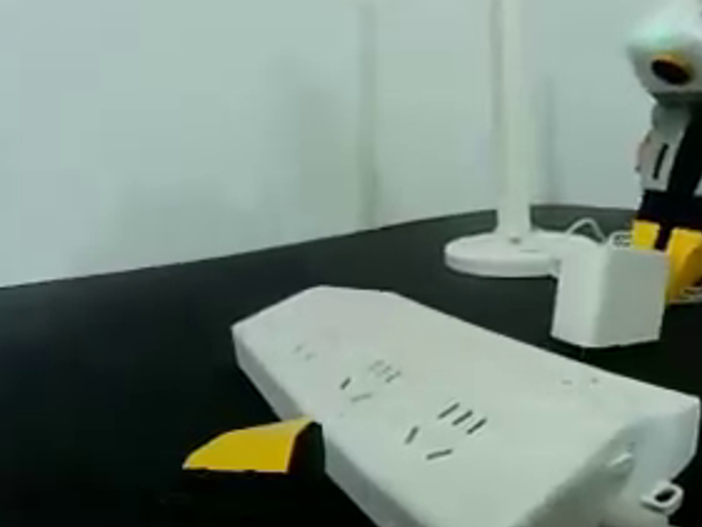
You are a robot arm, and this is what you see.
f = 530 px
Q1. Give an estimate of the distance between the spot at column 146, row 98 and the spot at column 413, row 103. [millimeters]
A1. About 389 millimeters, straight-line.

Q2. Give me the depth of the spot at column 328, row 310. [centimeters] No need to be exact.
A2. That's 24 centimeters.

